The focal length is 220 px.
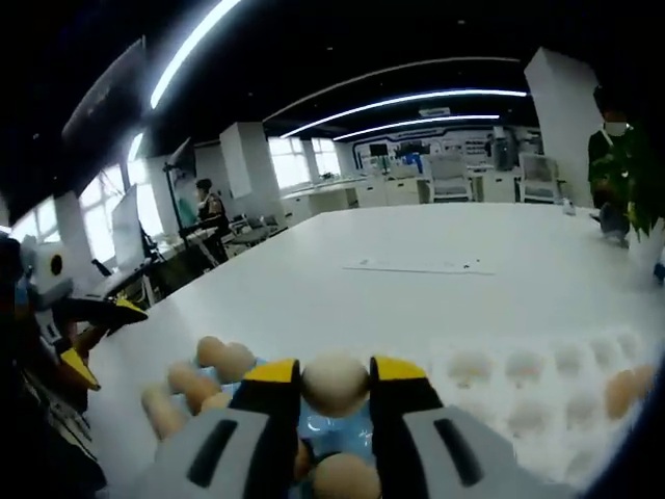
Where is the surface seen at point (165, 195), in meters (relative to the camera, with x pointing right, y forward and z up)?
(-3.394, 3.265, 1.221)

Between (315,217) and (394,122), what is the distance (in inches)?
237.50

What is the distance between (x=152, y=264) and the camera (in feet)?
1.665

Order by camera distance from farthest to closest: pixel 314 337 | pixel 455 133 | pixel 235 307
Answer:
pixel 455 133
pixel 235 307
pixel 314 337

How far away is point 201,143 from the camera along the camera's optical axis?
3.798 meters

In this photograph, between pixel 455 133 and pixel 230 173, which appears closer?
pixel 230 173

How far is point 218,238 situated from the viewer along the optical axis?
2.278 m

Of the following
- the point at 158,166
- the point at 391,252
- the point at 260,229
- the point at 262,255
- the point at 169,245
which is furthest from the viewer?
the point at 158,166

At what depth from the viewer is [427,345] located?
207 millimetres

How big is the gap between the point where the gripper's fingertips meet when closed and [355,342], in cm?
12.2

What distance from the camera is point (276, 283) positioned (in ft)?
1.441

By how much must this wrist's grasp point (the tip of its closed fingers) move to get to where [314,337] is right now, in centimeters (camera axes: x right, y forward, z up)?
(-3.8, 13.5, -4.7)

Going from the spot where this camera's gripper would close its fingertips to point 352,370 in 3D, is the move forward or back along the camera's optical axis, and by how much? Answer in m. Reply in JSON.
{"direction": "back", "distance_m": 0.028}

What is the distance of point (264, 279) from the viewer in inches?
18.76

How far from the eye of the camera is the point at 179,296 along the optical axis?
0.477 metres

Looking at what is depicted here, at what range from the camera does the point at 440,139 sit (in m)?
5.585

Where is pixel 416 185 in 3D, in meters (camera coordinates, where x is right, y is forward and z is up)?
(0.912, 2.256, 0.807)

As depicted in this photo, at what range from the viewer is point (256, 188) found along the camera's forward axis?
3.922 metres

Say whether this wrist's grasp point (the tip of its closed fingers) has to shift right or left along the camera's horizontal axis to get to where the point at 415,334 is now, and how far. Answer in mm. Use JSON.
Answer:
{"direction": "right", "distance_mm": 80}

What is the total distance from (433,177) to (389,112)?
4.504 metres

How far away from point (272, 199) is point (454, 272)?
4.393 meters

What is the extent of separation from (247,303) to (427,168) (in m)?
2.370

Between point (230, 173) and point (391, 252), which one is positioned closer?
point (391, 252)

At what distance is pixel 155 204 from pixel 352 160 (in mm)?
5401

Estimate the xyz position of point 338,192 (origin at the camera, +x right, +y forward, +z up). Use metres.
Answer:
(0.047, 3.543, 1.072)

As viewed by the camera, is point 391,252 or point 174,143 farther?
point 174,143

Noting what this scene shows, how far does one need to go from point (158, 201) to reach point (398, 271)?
4677 mm
